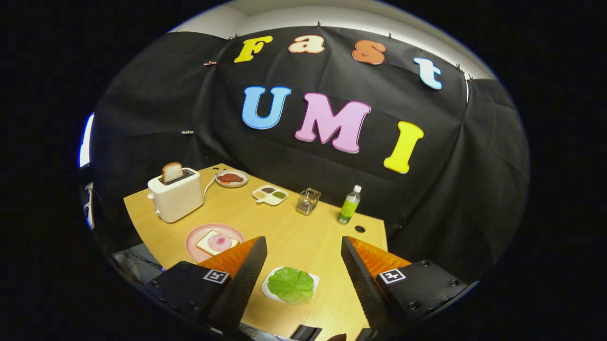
Query: Taking the table at (x=303, y=237) as the reference, how far behind it is the divided white dish at (x=270, y=194) in depth? Tell me briefly.
Result: Roughly 21.3 cm farther from the camera.
Query: Taking the pink plate at (x=195, y=237) as the reference, how far behind it is the reddish food at (x=231, y=178) in depth? Tell me briefly.
Result: Roughly 43.4 cm farther from the camera.
Query: Taking the white toaster at (x=177, y=195) as the reference, how far behind it is the green bottle at (x=349, y=204) in depth? Tell me briefly.
Result: Roughly 23.1 cm farther from the camera.
Query: Taking the spot at (x=363, y=103) as the reference, how far behind it is the spot at (x=399, y=225) in depth? Tell me briefly.
Result: Roughly 18.7 cm farther from the camera.
Query: Need the farther of the spot at (x=206, y=77) and the spot at (x=406, y=91) from the camera. Tell me briefly.
Result: I think the spot at (x=206, y=77).
Query: Which is farther from the spot the photo was taken from, the spot at (x=280, y=110) or the spot at (x=303, y=216)? Tell me briefly.
Result: My answer is the spot at (x=280, y=110).
Query: How far from the camera would you say the spot at (x=391, y=106) is? Tell me briefly.
Result: It's roughly 62.0 cm from the lens.
